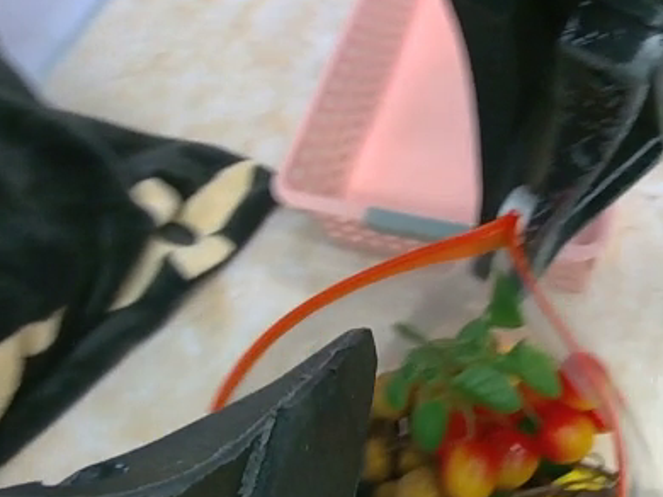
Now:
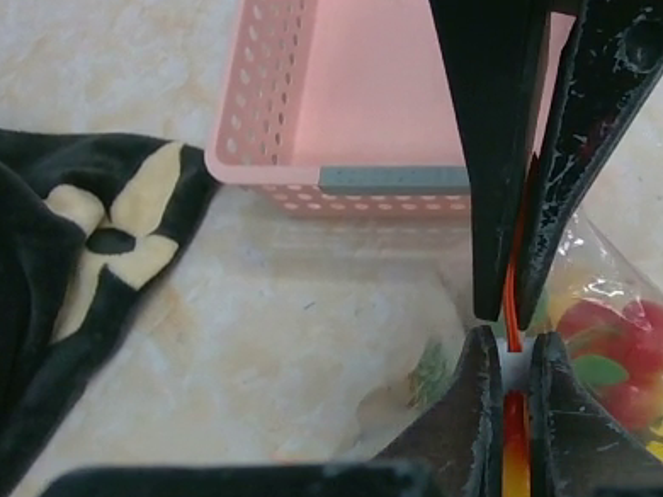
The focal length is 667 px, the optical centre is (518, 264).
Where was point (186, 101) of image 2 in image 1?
[267, 127]
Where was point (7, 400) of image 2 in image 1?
[60, 351]
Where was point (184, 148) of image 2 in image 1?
[257, 167]
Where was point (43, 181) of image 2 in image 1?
[137, 173]
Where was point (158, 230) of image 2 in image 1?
[219, 232]
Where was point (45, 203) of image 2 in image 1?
[129, 191]
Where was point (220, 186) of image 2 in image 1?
[280, 205]
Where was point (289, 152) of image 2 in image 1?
[344, 189]
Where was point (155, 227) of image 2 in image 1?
[217, 229]
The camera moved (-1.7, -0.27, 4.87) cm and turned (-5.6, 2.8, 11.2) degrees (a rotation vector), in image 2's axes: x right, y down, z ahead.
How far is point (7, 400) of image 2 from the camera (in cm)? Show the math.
Same point in image 1: (60, 351)
Lens distortion: too large to triangulate
Depth by eye ≈ 37.2 cm
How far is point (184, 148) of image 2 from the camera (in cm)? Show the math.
Same point in image 1: (257, 167)
Lens distortion: small
Without the rotation = (257, 167) rotated by (5.6, -2.8, -11.2) degrees = (193, 155)
Disparity in x = 193 - 184 = 9 px, too small to triangulate
Depth by eye ≈ 43.8 cm
